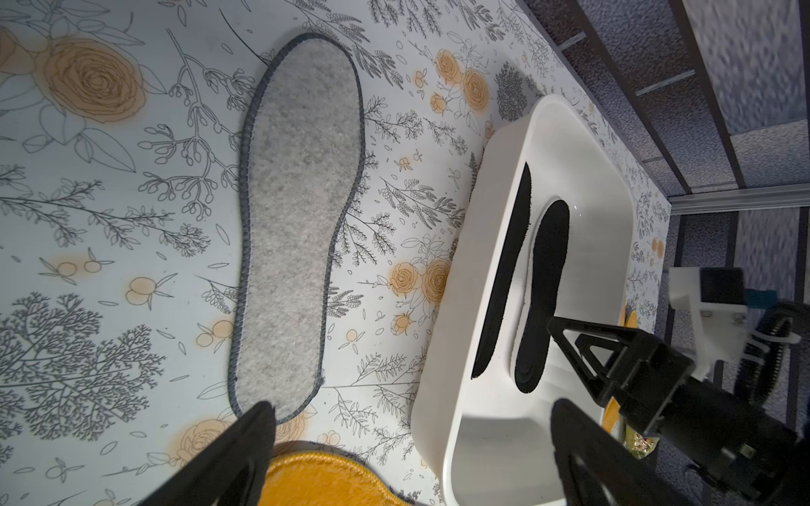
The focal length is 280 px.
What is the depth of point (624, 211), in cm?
36.6
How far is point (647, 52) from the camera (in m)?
0.40
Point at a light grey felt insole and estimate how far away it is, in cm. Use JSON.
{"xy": [305, 141], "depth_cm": 20.9}
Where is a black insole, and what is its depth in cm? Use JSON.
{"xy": [552, 232], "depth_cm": 36.7}
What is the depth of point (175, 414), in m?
0.17
